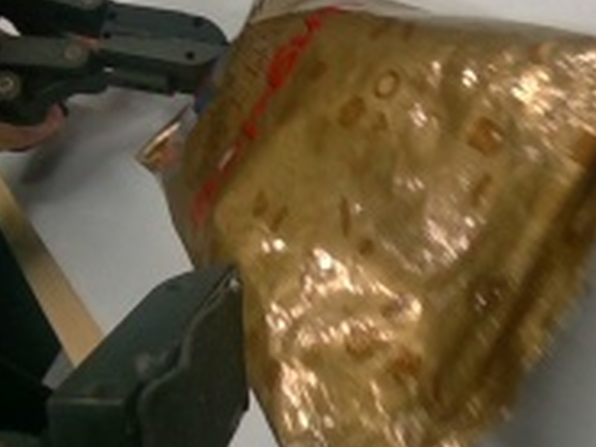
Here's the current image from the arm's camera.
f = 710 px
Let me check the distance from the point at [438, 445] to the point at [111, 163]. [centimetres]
21.6
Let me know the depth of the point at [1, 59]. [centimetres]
24.2
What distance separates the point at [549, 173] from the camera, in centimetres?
10.6
